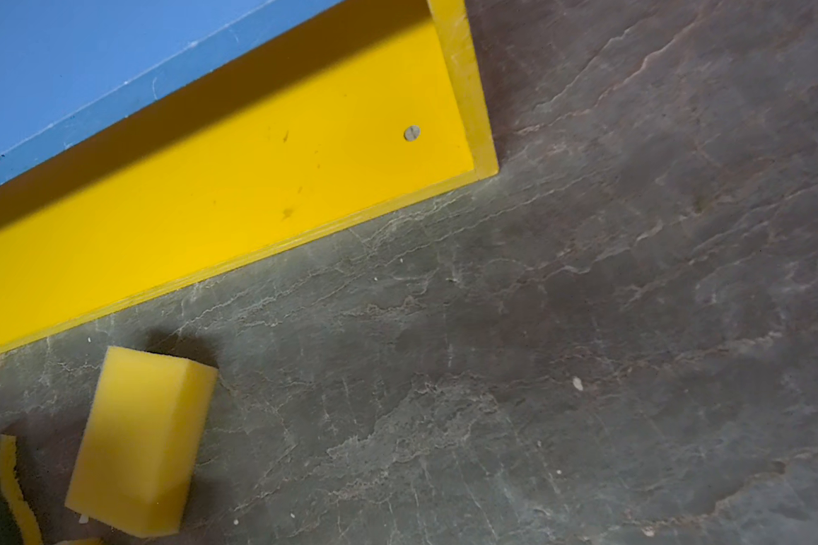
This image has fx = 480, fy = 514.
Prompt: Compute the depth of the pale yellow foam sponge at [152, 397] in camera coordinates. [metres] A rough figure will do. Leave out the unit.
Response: 0.29

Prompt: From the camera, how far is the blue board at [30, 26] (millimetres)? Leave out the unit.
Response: 219

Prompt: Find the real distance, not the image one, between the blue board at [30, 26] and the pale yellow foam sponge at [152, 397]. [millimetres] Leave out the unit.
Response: 185

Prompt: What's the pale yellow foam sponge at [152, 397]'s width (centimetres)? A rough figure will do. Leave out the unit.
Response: 7

